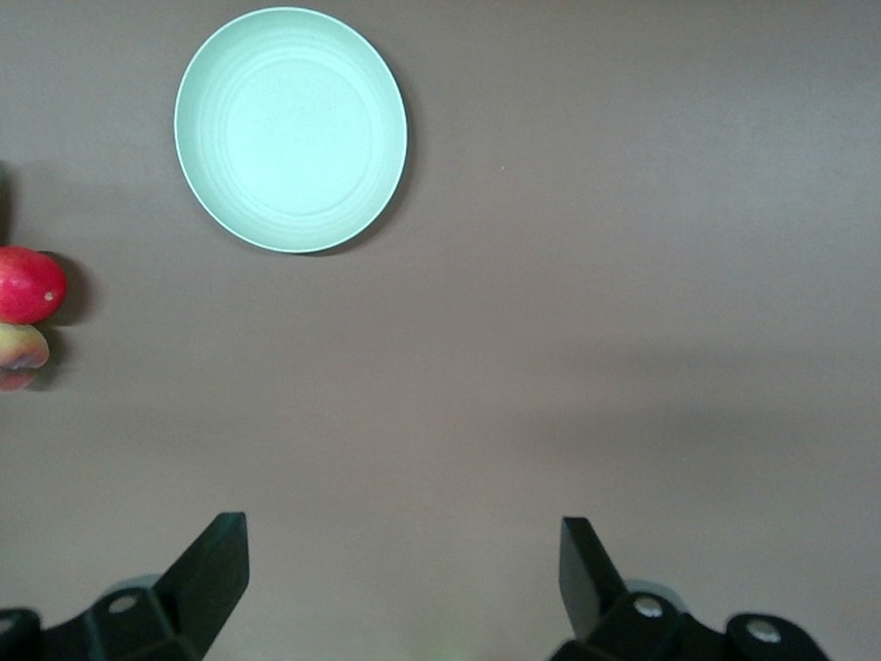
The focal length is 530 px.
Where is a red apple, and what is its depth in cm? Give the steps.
Position in the image: (32, 278)
Opposite edges: (33, 251), (33, 322)
Span in the image = 322 - 251 = 71 px
Physical span ~ 7.2 cm
Distance from the camera = focal length * physical span / span in the image = 530 * 7.2 / 71 = 53.7 cm
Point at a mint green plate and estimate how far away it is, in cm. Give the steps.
Position in the image: (292, 120)
Opposite edges: (175, 130), (406, 130)
Span in the image = 406 - 175 = 231 px
Physical span ~ 22.6 cm
Distance from the camera = focal length * physical span / span in the image = 530 * 22.6 / 231 = 51.9 cm
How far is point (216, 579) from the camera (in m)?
0.129
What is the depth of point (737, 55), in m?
0.512
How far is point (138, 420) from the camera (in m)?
0.602
